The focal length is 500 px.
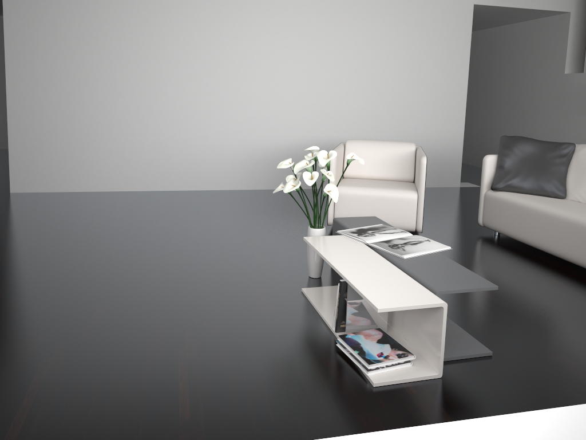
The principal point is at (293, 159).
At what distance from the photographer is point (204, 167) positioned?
5.65 meters

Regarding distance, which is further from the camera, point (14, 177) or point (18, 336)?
point (14, 177)

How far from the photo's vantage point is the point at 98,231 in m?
3.92

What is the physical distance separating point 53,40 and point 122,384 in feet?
13.9

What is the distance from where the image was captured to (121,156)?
5430 millimetres

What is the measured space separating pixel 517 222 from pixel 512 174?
1.41 ft

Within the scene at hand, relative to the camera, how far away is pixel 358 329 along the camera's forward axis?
2307 millimetres

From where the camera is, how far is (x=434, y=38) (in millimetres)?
6084

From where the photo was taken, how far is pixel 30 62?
5.11m

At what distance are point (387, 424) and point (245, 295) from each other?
1215mm

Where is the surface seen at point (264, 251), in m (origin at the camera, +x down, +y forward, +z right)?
(0.65, 3.54, -0.20)

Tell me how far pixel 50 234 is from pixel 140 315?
1.71 metres

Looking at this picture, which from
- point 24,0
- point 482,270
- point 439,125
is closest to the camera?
point 482,270

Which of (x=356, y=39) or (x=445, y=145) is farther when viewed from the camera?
(x=445, y=145)

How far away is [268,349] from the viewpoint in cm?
219

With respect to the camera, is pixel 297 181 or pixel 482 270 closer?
pixel 297 181

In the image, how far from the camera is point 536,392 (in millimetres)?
1932

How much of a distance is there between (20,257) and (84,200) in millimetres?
1741

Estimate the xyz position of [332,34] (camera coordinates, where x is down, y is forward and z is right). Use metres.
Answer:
(-1.44, 5.79, 0.45)

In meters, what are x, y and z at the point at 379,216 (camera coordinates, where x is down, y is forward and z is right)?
(0.45, 3.99, 0.68)

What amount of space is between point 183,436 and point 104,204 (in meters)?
3.54

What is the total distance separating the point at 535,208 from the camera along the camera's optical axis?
3.61m

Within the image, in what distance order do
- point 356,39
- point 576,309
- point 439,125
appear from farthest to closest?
point 439,125, point 356,39, point 576,309
